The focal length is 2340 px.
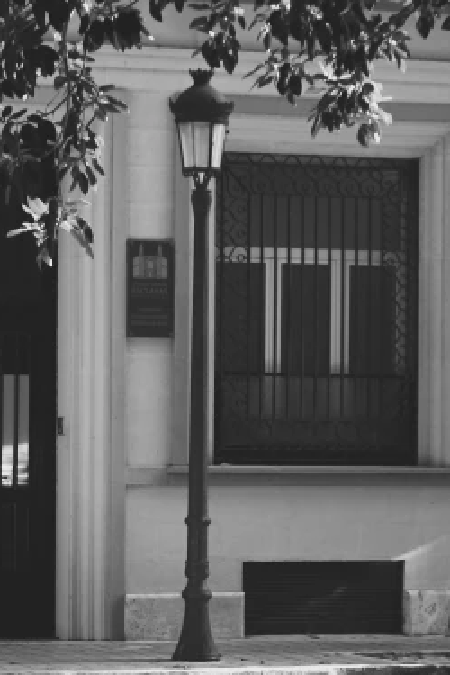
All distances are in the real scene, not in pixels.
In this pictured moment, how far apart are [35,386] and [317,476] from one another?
98.3 inches

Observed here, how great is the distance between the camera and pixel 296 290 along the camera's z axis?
66.4 ft

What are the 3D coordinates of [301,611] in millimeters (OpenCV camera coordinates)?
(653, 2337, 20046)

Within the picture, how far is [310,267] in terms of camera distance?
2026cm

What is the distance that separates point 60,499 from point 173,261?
2191 mm

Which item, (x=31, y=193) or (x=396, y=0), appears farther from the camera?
(x=396, y=0)

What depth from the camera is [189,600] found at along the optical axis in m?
17.7

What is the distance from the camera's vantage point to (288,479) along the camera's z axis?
64.8ft

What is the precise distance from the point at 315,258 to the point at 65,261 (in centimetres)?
227

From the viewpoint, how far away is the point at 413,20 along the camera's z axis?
20.3 meters

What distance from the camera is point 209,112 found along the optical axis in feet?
58.0

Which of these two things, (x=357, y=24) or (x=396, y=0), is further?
(x=396, y=0)

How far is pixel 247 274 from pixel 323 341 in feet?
2.94

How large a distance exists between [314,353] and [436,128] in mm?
2224

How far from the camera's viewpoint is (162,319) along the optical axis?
63.8ft

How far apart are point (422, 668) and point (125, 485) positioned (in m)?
3.48

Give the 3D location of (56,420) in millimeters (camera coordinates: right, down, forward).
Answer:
(-1403, 691, 19522)

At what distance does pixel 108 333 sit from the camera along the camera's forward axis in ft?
63.6

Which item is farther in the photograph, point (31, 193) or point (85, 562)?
point (85, 562)

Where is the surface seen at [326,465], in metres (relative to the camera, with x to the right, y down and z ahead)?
(0.87, 1.09, 20.09)

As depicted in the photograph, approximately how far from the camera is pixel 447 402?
20.4 metres
